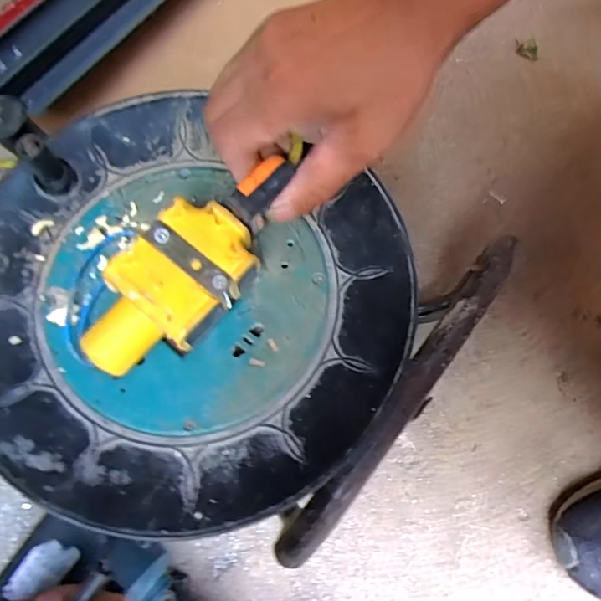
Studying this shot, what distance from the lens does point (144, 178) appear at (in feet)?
1.074

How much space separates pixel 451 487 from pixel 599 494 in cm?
11.5

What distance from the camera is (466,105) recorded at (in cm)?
54.0

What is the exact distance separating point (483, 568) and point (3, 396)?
0.381 metres

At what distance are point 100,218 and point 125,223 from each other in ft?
0.054

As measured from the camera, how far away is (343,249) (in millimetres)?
316

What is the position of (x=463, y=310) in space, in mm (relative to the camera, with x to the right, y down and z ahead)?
(93, 5, 286)

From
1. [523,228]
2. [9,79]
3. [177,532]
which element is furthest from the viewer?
[523,228]

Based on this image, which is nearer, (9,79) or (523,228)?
(9,79)

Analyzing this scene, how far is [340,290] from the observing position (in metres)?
0.307

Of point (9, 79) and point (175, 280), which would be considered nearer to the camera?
point (175, 280)

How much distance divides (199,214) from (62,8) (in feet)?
0.950

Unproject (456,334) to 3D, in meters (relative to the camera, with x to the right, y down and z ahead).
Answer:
(0.088, 0.019, 0.281)

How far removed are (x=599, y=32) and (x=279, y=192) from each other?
498 mm

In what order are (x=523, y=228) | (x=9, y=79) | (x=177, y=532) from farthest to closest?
(x=523, y=228) → (x=9, y=79) → (x=177, y=532)

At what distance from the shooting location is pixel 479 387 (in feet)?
1.509

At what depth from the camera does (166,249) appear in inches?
10.83

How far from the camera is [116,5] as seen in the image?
460 millimetres

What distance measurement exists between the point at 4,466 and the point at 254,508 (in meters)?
0.131

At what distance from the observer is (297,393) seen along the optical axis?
0.288m

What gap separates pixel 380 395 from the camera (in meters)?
0.276

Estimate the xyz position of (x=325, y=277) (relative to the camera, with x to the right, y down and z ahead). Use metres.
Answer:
(0.015, -0.014, 0.310)

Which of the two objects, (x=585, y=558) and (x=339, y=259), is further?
(x=585, y=558)
